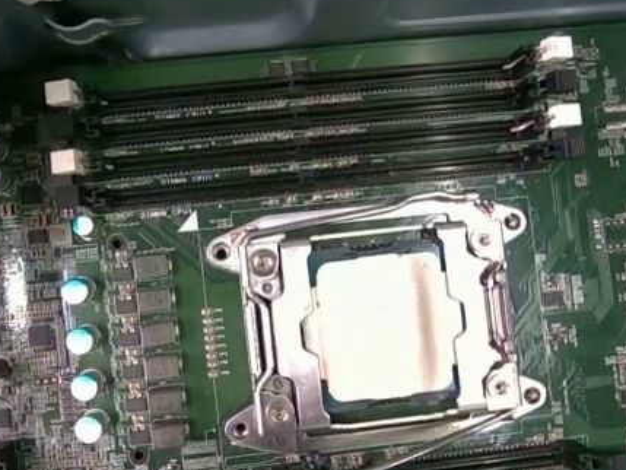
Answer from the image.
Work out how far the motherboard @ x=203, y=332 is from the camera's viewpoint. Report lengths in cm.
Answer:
18.0 cm.
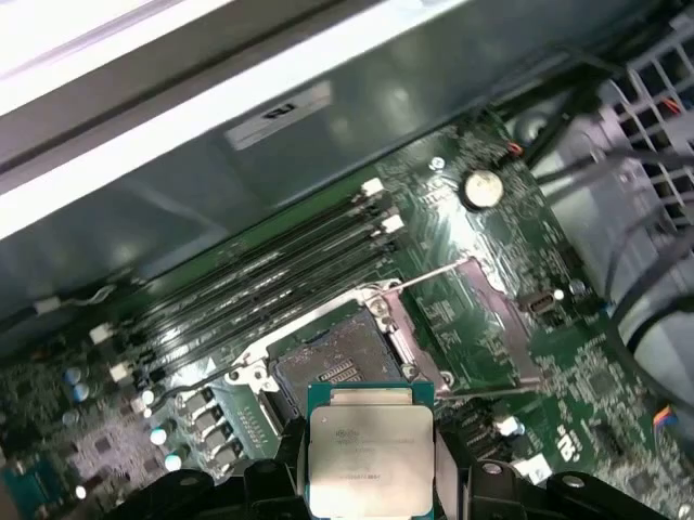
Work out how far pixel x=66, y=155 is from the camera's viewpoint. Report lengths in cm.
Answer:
7.3 cm.
